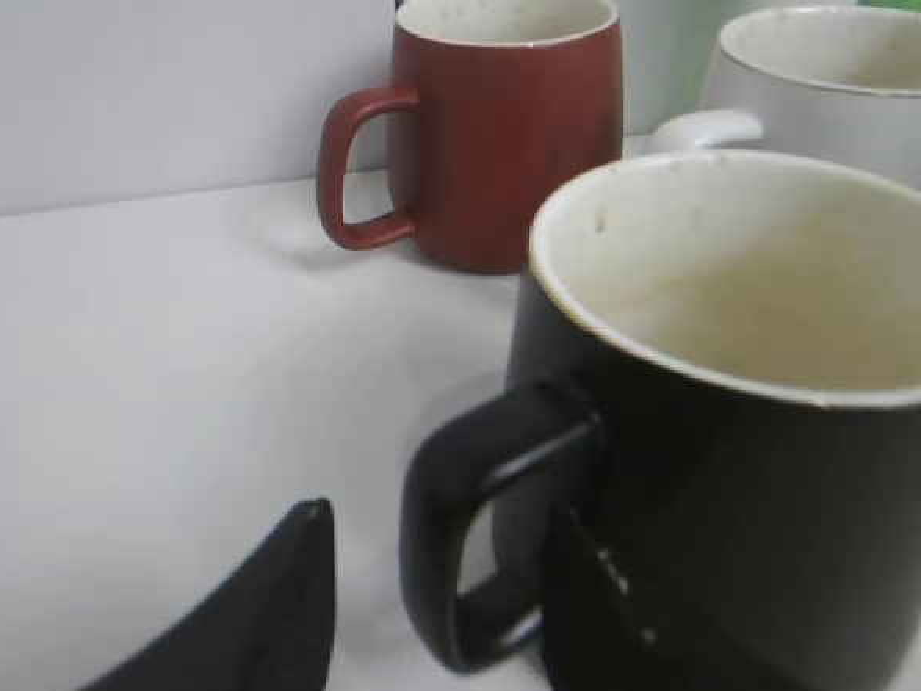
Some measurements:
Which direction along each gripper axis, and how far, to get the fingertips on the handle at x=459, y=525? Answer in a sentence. In the tool frame, the handle at x=459, y=525 is offset from the fingertips by 0.2 inches to the right, 0.2 inches up and 0.0 inches forward.
